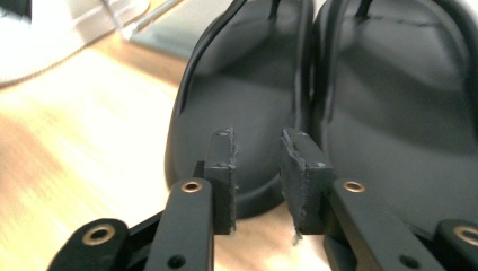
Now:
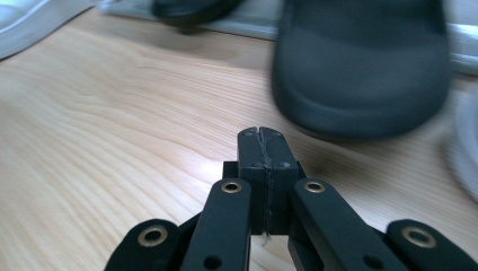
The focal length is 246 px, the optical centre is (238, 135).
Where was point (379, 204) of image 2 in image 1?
out of view
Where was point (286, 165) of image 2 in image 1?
on the gripper
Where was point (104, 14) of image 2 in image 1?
[126, 41]
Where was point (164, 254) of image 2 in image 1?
on the gripper
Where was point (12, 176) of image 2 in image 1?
[33, 221]
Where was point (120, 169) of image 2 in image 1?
hidden
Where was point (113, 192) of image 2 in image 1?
hidden
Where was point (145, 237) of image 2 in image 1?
on the gripper
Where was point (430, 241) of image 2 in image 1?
on the gripper
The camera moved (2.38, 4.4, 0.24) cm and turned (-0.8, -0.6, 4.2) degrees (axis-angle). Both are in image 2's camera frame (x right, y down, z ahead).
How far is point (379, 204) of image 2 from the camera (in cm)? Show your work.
Same point in image 1: out of view, so can't triangulate
Depth ~ 11.9 cm
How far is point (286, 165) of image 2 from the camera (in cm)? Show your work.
Same point in image 1: it moves with the camera, so can't triangulate
Depth ~ 7.8 cm
